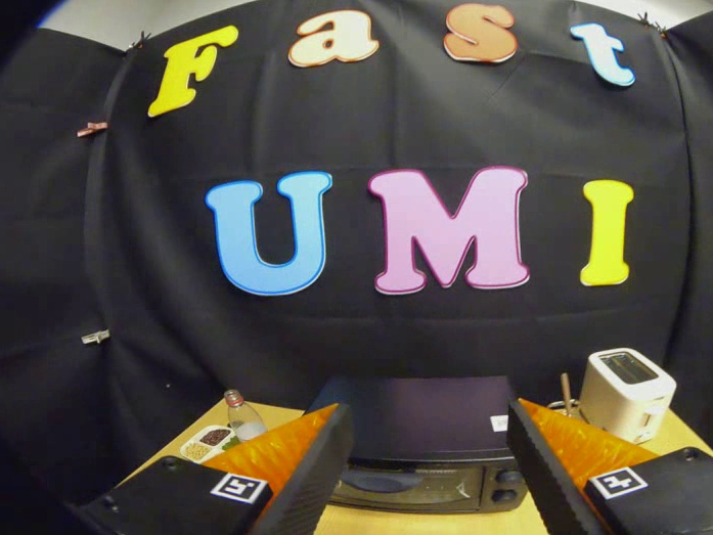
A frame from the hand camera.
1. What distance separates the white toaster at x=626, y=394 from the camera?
Roughly 0.404m
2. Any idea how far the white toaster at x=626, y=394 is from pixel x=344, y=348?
Roughly 0.641m
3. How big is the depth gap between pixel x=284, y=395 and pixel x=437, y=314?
Roughly 0.125m
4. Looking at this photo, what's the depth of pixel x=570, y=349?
Roughly 0.687m
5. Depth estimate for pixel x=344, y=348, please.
Roughly 0.794m
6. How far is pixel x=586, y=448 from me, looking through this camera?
Roughly 0.075m
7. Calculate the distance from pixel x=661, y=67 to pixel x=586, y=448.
Roughly 1.191m
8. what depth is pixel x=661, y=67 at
Roughly 0.463m
